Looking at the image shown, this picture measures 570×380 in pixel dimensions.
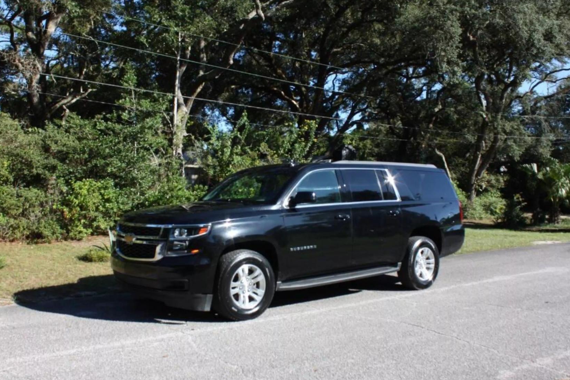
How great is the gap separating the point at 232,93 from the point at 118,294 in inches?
1073

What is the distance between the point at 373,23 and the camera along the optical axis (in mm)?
28617

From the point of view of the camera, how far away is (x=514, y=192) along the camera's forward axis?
43.3 metres

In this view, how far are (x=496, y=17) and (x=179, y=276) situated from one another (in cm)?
2256

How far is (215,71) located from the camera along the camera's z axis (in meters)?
24.9

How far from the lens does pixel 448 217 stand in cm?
923

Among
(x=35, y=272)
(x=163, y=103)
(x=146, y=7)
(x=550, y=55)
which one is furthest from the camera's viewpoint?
(x=550, y=55)

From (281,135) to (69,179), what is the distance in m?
7.94

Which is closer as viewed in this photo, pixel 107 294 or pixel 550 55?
pixel 107 294

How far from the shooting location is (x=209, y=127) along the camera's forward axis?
15.2 metres

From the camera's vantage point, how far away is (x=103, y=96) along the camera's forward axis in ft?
85.3

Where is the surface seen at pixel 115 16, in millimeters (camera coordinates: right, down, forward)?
(-6979, -7145, 22177)

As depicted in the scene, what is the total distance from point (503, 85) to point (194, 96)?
1798 cm

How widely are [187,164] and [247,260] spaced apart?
482 inches

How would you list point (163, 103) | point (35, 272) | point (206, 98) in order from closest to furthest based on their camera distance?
point (35, 272) → point (163, 103) → point (206, 98)

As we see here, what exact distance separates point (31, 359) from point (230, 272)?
7.44 ft

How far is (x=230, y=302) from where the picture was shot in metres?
6.31

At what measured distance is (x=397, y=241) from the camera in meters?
8.31

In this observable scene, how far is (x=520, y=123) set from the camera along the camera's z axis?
33907 millimetres

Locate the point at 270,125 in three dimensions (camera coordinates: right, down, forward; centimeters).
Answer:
(-97, -417, 3512)

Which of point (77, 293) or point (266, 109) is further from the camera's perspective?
point (266, 109)

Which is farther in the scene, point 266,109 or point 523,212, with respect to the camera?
point 266,109

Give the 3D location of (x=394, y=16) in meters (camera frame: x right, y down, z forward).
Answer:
(5.22, -8.29, 26.29)
